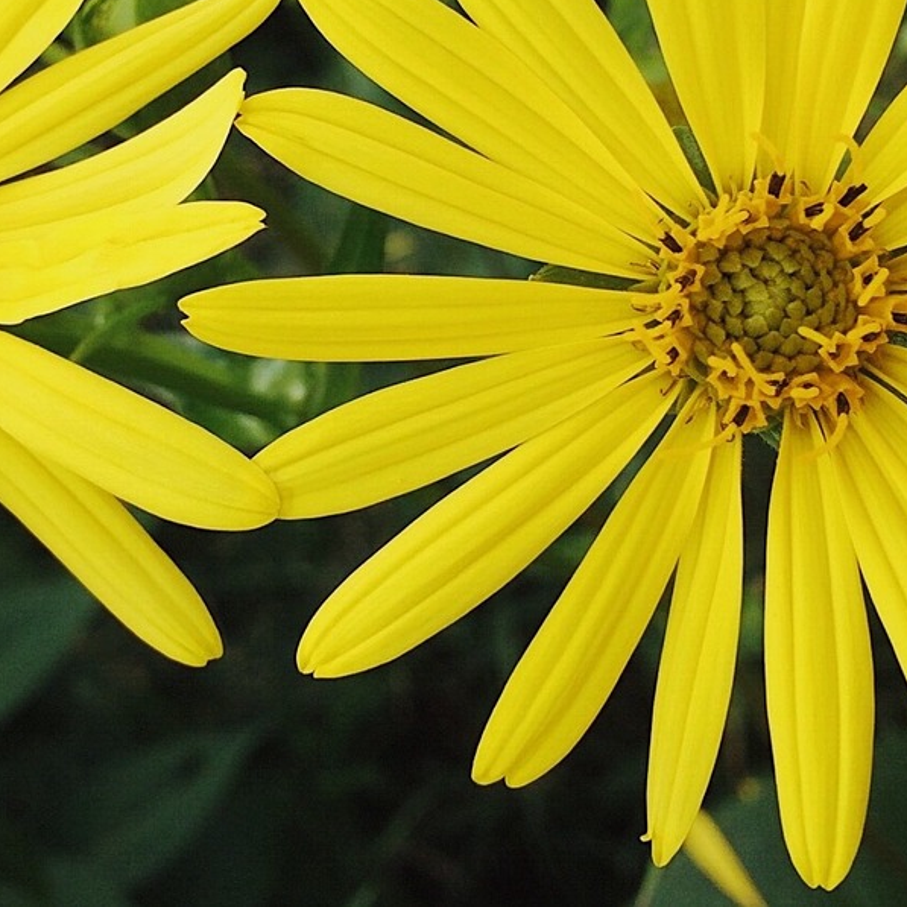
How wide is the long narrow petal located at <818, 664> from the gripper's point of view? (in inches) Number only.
0.3
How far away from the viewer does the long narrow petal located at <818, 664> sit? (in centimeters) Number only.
18.0
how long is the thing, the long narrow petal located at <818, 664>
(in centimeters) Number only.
3.6
